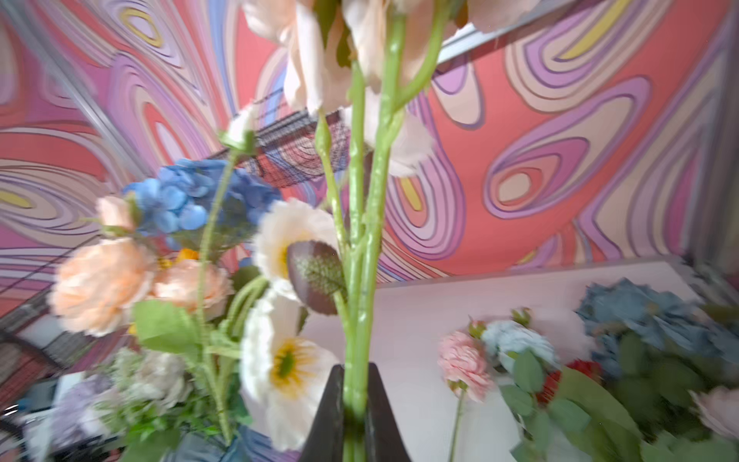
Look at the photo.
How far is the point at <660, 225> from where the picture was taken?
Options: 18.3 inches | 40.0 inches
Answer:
18.3 inches
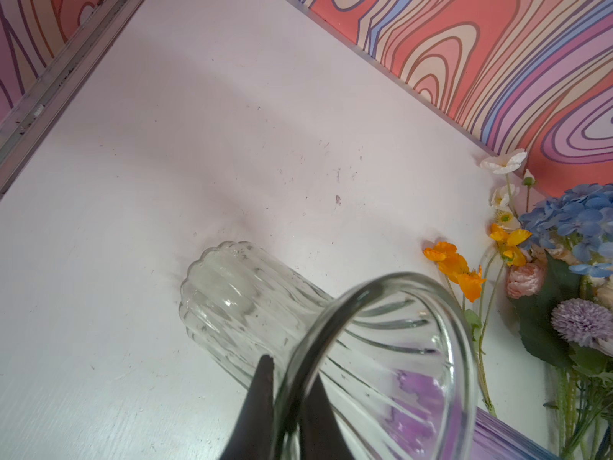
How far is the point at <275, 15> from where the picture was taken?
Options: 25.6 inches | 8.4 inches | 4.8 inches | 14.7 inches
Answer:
14.7 inches
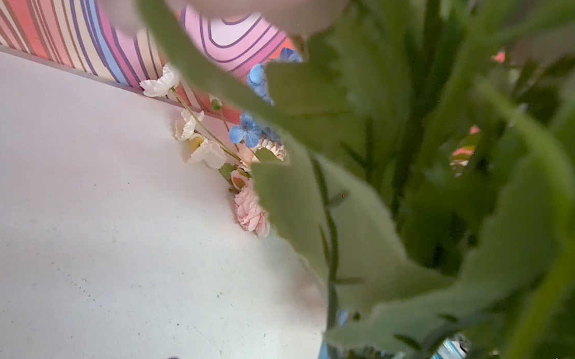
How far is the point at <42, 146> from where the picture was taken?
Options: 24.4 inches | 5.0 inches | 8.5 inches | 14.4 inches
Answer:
14.4 inches
